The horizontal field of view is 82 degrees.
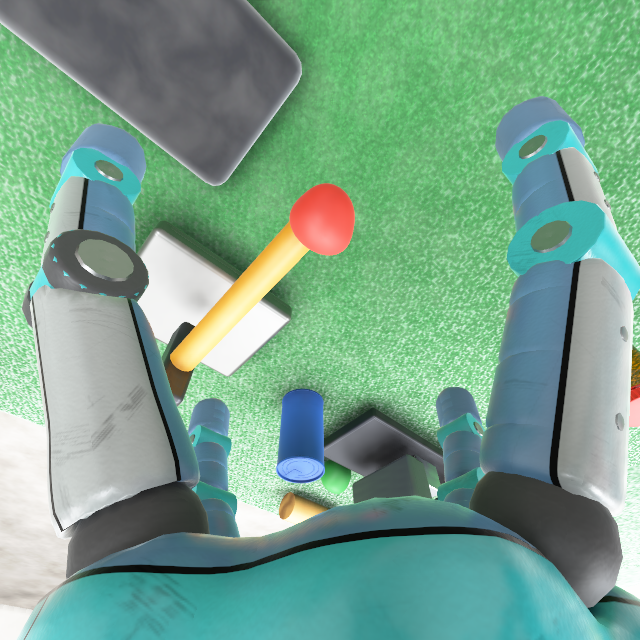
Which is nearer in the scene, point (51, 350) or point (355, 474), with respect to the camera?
point (51, 350)

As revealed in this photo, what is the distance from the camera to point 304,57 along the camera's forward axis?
0.319 m

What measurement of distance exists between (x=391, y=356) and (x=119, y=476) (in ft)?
1.693

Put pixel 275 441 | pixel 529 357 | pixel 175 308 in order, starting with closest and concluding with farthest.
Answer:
pixel 529 357 < pixel 175 308 < pixel 275 441

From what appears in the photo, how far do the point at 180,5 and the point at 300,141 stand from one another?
0.135 meters

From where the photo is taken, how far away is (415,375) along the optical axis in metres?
0.567

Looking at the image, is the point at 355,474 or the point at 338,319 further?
the point at 355,474

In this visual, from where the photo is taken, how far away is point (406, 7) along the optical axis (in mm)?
299

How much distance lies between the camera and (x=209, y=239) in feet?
1.390

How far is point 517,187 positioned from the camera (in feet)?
0.243

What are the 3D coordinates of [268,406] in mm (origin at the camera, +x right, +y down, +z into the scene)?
(-85, 143, 610)

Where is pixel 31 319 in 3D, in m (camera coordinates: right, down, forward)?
(-0.047, 0.000, 0.060)

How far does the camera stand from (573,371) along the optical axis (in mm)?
46

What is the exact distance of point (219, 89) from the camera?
30.7 centimetres

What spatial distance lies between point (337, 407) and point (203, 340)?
1.109 feet

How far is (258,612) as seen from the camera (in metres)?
0.030

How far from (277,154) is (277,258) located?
0.484 feet

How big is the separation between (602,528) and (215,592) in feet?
0.132

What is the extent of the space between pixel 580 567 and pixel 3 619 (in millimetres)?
5517

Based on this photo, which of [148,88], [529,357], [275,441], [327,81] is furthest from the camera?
[275,441]

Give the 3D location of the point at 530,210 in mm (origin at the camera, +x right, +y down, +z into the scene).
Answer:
(38, -20, 66)

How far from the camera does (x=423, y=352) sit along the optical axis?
537 millimetres

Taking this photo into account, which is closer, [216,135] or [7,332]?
[216,135]
